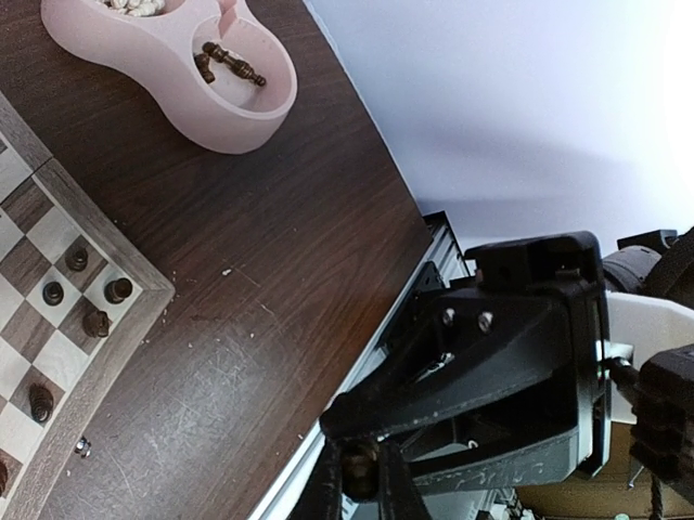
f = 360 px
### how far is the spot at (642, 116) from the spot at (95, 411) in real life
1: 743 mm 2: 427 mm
1: 743 mm

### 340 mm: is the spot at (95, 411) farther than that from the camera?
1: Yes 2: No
2: No

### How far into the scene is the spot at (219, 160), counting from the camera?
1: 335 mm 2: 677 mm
1: 335 mm

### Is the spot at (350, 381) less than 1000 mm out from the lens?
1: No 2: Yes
2: Yes

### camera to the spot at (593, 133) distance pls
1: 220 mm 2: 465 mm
2: 465 mm

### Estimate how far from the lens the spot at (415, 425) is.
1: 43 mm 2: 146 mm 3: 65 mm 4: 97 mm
4: 97 mm

